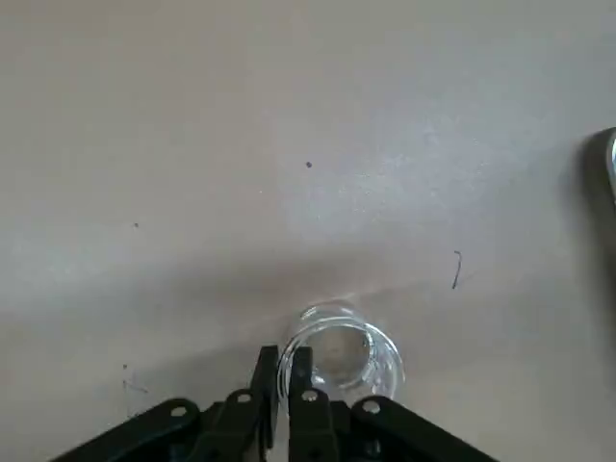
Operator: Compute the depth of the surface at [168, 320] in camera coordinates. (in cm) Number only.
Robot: 21
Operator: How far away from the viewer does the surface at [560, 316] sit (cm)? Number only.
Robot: 19
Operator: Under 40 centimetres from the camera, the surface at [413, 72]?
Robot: Yes
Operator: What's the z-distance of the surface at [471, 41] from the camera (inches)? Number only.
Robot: 8
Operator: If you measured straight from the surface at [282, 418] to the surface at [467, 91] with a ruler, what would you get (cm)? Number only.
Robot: 20
